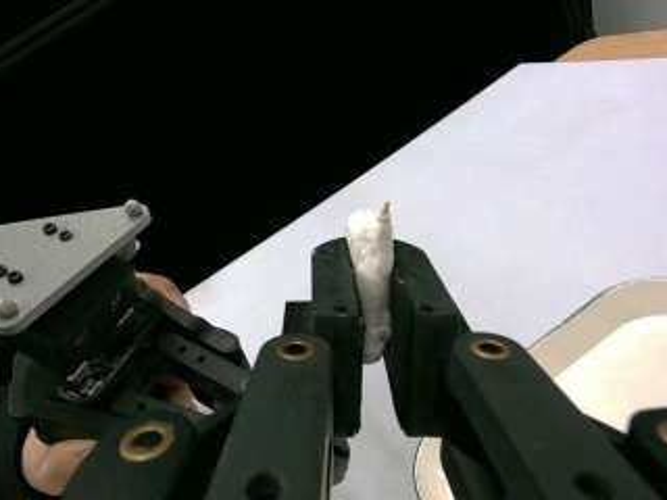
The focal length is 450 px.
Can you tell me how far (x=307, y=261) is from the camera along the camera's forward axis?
419 mm

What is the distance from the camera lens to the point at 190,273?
42.39 inches

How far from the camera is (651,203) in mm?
271

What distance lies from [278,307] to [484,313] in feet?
0.575

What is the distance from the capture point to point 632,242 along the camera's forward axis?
25.5 cm

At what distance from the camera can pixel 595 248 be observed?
0.869 ft

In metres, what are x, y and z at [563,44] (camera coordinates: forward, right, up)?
(1.128, 0.571, 0.510)

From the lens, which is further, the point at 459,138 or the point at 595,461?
the point at 459,138

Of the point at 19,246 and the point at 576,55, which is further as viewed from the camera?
the point at 576,55

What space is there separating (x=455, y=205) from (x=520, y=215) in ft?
0.204

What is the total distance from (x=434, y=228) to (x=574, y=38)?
101.8cm

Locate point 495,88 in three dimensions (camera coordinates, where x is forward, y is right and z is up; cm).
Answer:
(53.1, 18.8, 18.9)

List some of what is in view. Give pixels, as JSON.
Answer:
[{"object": "small pale point", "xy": [386, 211]}]

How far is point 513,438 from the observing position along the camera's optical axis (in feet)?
0.171

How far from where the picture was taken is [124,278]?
0.598 ft

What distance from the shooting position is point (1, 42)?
2.687 feet

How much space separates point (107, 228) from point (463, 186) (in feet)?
0.998

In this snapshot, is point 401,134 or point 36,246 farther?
point 401,134
